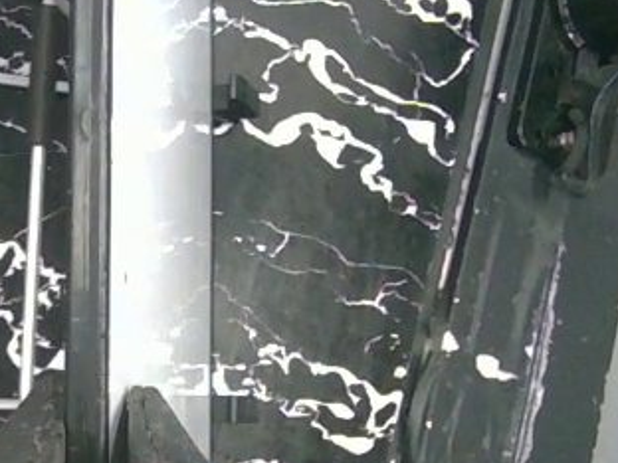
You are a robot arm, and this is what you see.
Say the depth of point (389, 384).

Roughly 47.7 cm.

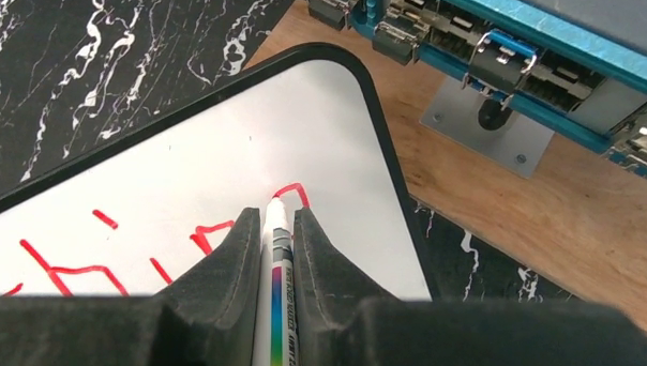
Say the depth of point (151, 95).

Roughly 45.8 cm.

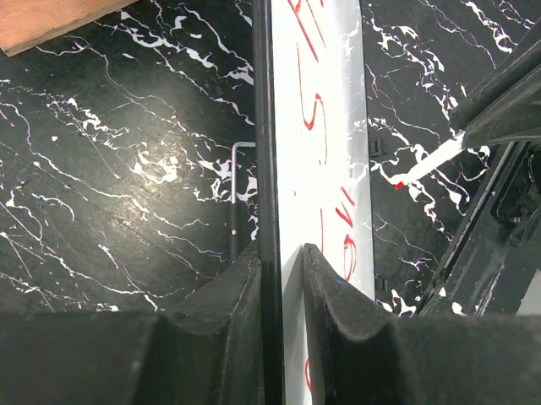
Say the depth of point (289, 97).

Roughly 13.6 cm.

